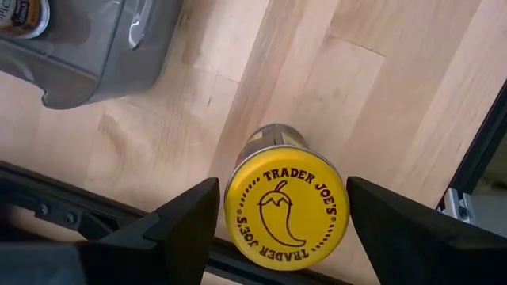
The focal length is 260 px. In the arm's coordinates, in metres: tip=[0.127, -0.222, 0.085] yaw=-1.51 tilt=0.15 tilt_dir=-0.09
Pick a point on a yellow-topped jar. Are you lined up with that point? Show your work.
Yellow-topped jar: pixel (287, 199)
Where the gripper would land: (279, 189)
Error right in the picture ≈ 0.002 m
Error up in the picture ≈ 0.002 m
Picture right, in the arm's axes = (cos(yaw), sin(yaw)) = (cos(-1.51), sin(-1.51)) = (0.061, -0.998)
Picture up, in the arm's axes = (-sin(yaw), cos(yaw)) = (0.998, 0.061)
Move = error right × picture right + error up × picture up = 0.002 × (0.061, -0.998) + 0.002 × (0.998, 0.061) = (0.002, -0.002) m
Goal = tip + move = (0.127, -0.222) + (0.002, -0.002) = (0.129, -0.224) m
Length of the move = √(0.002² + (-0.002)²) = 0.003 m
Lined up (within 0.02 m)? 0.003 < 0.02, so yes
